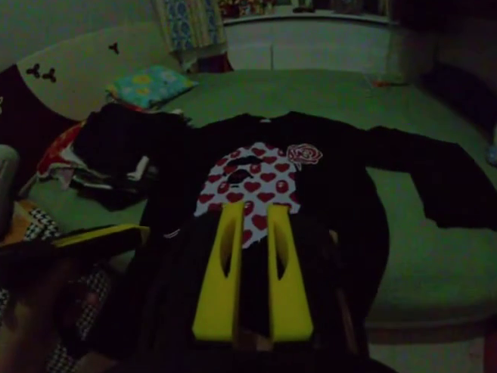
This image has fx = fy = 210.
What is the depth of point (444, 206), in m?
0.454
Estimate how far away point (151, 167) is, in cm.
65.1
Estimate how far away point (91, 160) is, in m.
0.568
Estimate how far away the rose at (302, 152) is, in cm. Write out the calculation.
Physical size ≈ 11.5 cm
Endpoints: (287, 152), (321, 154)
Apparent size = √((321 - 287)² + (154 - 152)²) = 34 px
Depth = focal length · physical size / apparent size = 210 · 11.5 / 34 = 71.0 cm
